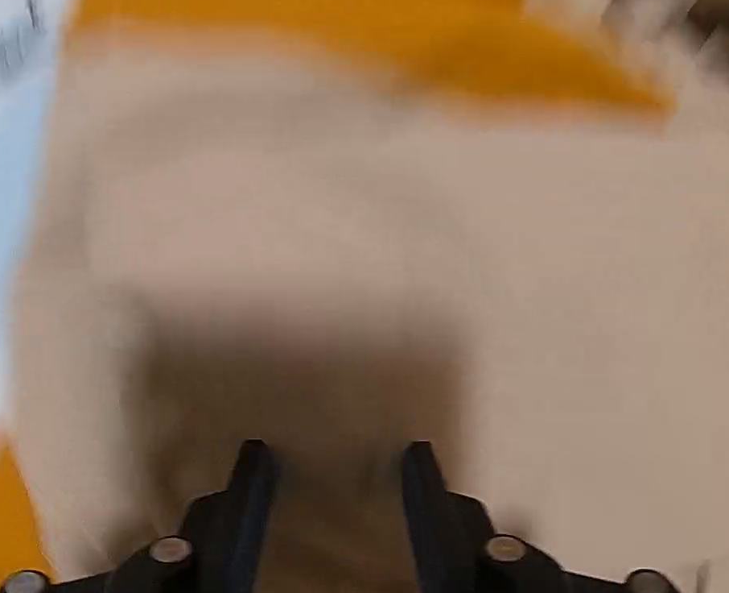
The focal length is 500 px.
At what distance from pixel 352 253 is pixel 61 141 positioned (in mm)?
100

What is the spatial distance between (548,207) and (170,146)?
4.90 inches

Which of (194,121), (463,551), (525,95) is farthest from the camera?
(525,95)

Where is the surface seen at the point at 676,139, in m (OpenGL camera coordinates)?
(0.146, 0.075, -0.190)

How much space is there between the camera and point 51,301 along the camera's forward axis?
12.0cm

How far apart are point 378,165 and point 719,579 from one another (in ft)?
0.728

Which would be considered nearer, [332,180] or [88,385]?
[88,385]

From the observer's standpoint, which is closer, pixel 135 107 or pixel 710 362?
pixel 135 107

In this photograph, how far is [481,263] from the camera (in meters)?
0.151

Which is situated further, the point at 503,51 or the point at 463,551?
the point at 503,51

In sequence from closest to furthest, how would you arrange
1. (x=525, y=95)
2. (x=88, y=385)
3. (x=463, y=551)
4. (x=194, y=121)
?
(x=463, y=551), (x=88, y=385), (x=194, y=121), (x=525, y=95)

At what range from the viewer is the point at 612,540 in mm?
143

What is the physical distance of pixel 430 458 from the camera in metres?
0.111

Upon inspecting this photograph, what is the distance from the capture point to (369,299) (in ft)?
0.458

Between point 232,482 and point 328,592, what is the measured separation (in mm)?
51

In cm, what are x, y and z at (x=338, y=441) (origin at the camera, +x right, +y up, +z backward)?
(-0.7, -3.9, -12.9)

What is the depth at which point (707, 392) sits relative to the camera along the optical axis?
16.7 cm

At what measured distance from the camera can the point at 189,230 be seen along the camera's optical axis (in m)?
0.133

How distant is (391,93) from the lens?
0.493 ft

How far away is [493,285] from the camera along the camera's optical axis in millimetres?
151

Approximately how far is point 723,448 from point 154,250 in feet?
0.752

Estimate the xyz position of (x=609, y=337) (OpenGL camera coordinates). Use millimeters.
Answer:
(86, -13, -158)

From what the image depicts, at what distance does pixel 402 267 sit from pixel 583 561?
11.7 cm
